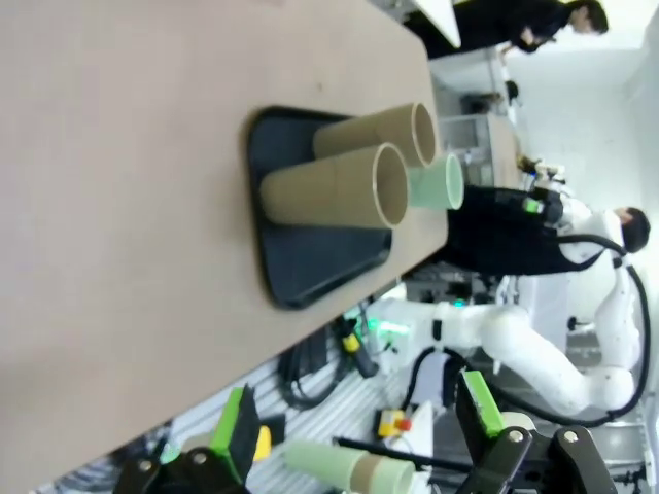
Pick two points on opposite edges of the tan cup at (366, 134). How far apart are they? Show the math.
Physical size ≈ 16.9 cm
Edges: (315, 134), (436, 134)
Size in pixels = 436 − 315 = 121 px
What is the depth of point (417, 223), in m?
0.852
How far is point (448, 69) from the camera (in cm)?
359.9
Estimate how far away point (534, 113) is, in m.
4.290
